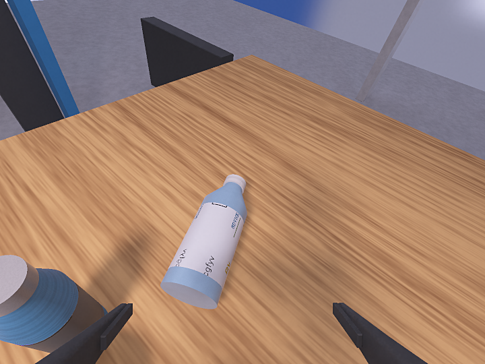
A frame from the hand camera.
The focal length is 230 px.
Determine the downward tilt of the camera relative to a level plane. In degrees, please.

48 deg

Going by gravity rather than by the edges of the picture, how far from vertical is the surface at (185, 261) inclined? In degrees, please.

68 deg

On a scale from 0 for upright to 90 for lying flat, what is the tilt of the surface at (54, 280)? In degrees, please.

19 deg

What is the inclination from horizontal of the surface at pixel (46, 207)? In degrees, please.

0 deg

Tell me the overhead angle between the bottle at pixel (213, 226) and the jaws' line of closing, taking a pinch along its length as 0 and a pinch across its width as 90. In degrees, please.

74 deg

